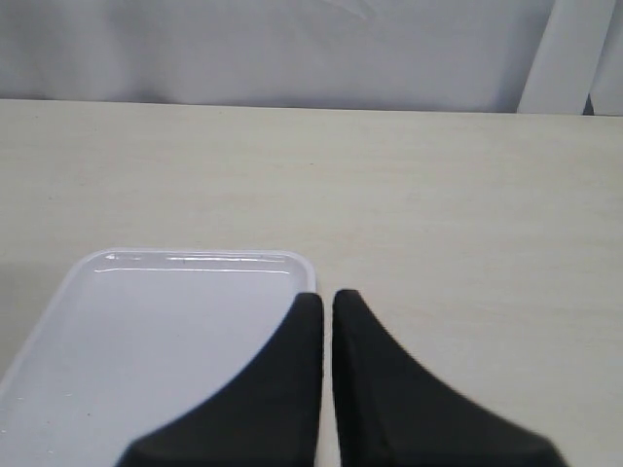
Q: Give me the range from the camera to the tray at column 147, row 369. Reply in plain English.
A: The tray at column 147, row 369 sits about 34.1cm away.
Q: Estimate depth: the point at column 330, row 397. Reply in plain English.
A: It's about 32.3cm away.
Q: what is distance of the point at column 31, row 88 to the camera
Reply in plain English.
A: 71.6cm, roughly.
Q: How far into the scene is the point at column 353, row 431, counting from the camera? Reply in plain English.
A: The point at column 353, row 431 sits about 7.4cm away.
